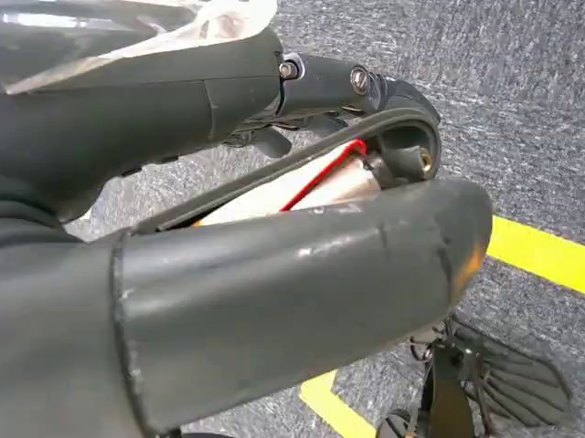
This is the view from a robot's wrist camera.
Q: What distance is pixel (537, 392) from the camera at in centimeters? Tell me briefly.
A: Looks like 45.5 cm.
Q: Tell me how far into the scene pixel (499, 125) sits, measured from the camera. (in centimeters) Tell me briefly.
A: About 50.4 cm.
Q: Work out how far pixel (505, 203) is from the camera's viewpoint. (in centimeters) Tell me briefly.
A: It's roughly 49.7 cm from the lens.
